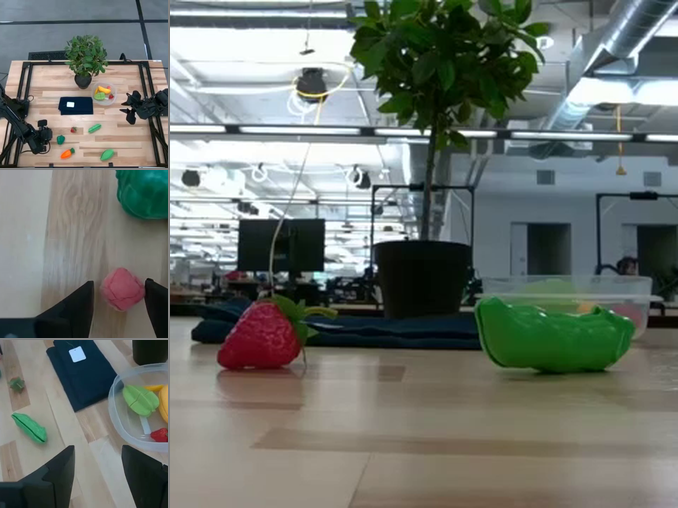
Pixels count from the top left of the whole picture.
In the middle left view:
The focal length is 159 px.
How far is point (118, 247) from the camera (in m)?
0.120
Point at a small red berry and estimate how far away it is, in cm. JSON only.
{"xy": [122, 289], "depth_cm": 9.7}
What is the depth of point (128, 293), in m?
0.097
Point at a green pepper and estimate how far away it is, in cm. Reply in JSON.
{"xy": [163, 192], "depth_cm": 8.3}
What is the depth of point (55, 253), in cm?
12.1
